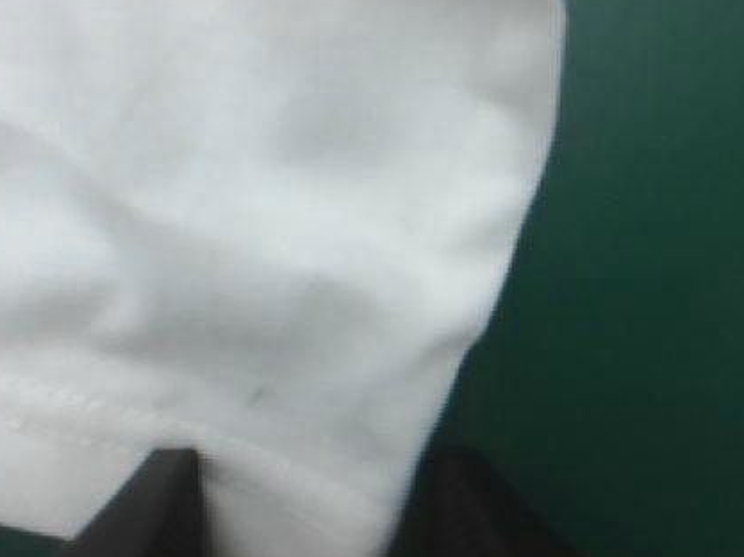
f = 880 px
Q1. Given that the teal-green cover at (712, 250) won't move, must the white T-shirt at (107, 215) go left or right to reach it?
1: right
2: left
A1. 1

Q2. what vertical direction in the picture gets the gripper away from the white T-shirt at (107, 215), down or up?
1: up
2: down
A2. 2

